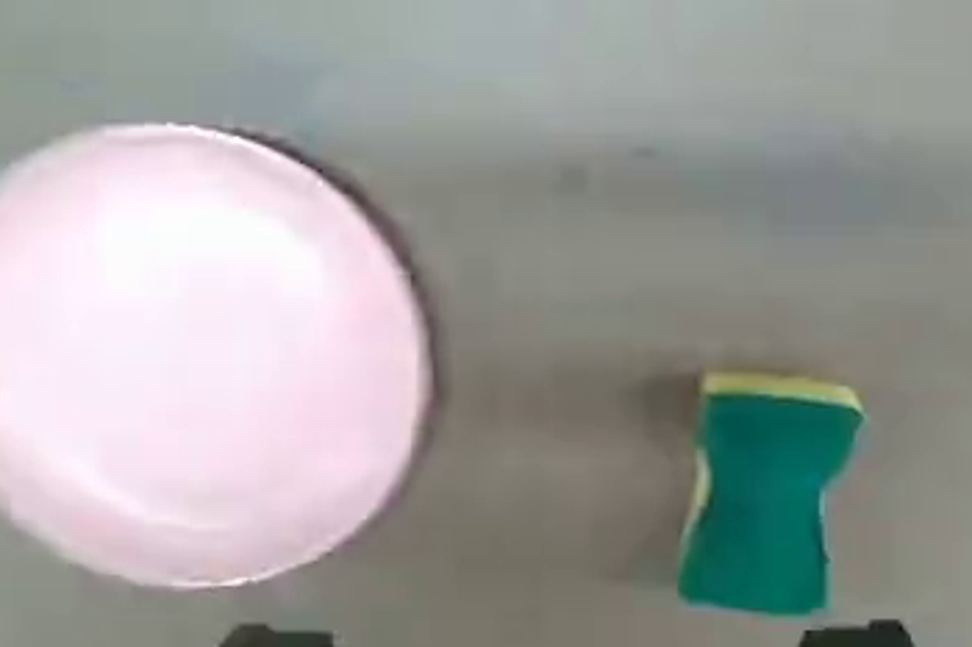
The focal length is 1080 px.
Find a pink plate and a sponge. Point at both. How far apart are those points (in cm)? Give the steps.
Pink plate: pixel (179, 337), depth: about 45.9 cm
Sponge: pixel (778, 434), depth: about 44.4 cm
Offset in the image plane: about 25.8 cm
Depth offset = 45.9 - 44.4 = 1.5 cm
Straight-line distance = sqrt(offset in the image plane^2 + depth offset^2) = sqrt(25.8^2 + 1.5^2) = 25.8 cm
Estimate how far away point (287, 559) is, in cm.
46.8
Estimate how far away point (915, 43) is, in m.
0.449
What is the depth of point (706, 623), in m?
0.503
